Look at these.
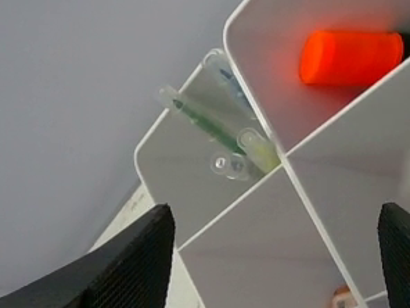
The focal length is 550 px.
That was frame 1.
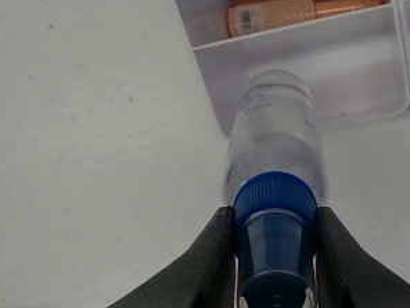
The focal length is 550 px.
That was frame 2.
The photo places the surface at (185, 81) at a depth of 35 cm.
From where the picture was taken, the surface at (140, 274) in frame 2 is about 38 cm away.
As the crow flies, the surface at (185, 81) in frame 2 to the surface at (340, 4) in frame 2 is 11 cm.
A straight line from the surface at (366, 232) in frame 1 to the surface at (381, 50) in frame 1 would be 7 cm long.
